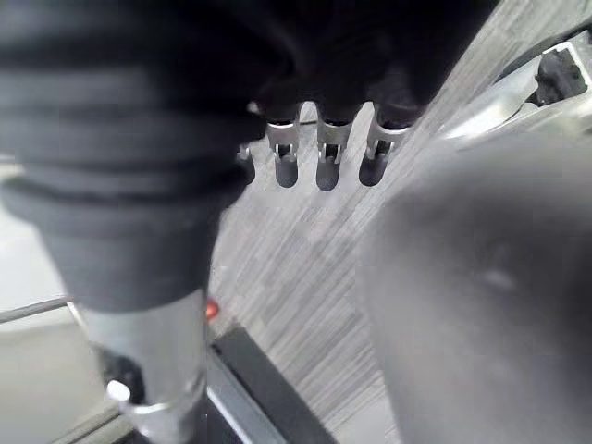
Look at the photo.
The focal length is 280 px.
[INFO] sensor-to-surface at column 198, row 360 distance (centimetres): 9
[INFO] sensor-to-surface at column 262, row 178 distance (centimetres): 87
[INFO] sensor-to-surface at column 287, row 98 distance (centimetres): 8
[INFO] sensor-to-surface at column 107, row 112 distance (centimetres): 4
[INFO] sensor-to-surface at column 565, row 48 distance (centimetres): 22
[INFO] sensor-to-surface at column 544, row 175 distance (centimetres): 13
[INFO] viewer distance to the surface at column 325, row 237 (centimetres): 80
